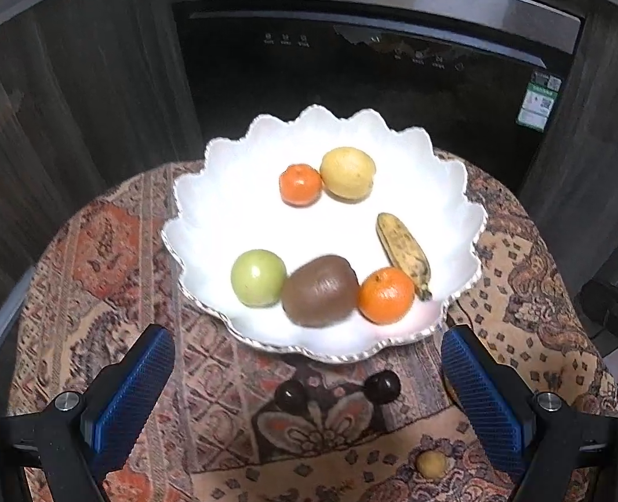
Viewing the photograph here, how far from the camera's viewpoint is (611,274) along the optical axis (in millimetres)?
543

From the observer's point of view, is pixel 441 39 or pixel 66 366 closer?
pixel 66 366

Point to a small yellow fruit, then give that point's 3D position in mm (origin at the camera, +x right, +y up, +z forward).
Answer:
(431, 464), at (89, -158, 218)

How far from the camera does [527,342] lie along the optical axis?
0.283 metres

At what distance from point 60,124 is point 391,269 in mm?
474

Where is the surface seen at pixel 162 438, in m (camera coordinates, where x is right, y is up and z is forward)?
(-0.119, -0.156, 0.247)

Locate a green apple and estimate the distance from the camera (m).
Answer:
(257, 277), 0.288 m

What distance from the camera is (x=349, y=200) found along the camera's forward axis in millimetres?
388

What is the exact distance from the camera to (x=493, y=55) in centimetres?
35.9

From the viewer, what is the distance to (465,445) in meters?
0.237

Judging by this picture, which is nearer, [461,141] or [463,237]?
[463,237]

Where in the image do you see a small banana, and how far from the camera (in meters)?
(404, 246), 0.316 meters

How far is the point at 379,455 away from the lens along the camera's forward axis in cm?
24.0

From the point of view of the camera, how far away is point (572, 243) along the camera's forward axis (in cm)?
53.4

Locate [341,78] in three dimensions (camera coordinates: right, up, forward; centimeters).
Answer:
(4.8, 25.0, 47.6)

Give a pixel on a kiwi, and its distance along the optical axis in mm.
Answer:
[319,291], 273 mm

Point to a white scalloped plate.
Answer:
(208,213)

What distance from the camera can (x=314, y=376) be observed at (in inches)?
11.19

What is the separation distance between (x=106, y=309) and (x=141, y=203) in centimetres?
14.8

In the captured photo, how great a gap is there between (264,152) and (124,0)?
36.8 cm

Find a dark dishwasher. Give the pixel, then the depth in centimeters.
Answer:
[370,67], 44.6 centimeters

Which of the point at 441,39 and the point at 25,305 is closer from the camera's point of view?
the point at 25,305

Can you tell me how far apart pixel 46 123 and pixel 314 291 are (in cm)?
42.8
